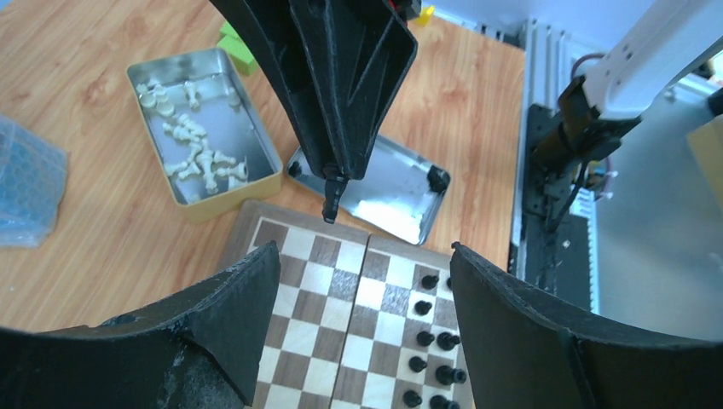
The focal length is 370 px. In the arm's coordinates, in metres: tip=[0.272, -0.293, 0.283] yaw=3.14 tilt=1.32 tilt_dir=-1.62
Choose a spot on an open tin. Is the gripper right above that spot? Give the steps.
Open tin: at (266, 161)
Going straight down, the gripper lands at: (322, 325)
Gap right in the image ≈ -0.079 m
Gap up in the image ≈ 0.192 m
Image right, in the arm's axes = (cos(yaw), sin(yaw)) = (cos(3.14), sin(3.14)) = (-1.000, 0.002)
Image up, in the arm's axes = (-sin(yaw), cos(yaw)) = (-0.002, -1.000)
Move = gap right · image right + gap up · image up = -0.079 · (-1.000, 0.002) + 0.192 · (-0.002, -1.000) = (0.079, -0.192) m
New position = tip + move = (0.272, -0.293) + (0.079, -0.192) = (0.351, -0.485) m
Distance to move = √(0.079² + (-0.192)²) = 0.208 m
Lined up (within 0.02 m)? 0.208 ≥ 0.02, so no
